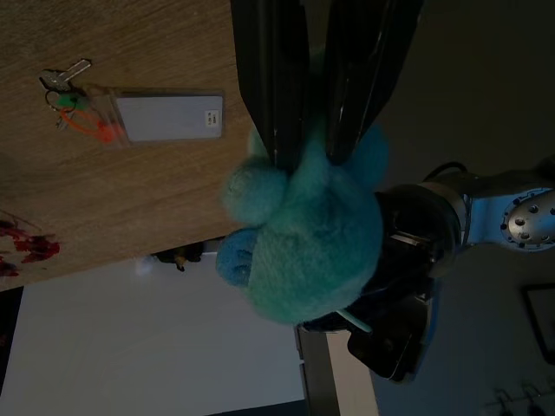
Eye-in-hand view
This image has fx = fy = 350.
I'd like to know how much farther the surface at (111, 133) is than the surface at (18, 17) from where the camera is. Roughly is fine. Write numbers in words.
One hundred four millimetres.
For this image, is the surface at (35, 233) less than 850 millimetres away from the camera?
Yes.
Quick check: how far is the surface at (111, 133) from the surface at (376, 61)? Roughly is fine. Write numbers in words.
Three hundred fourteen millimetres.
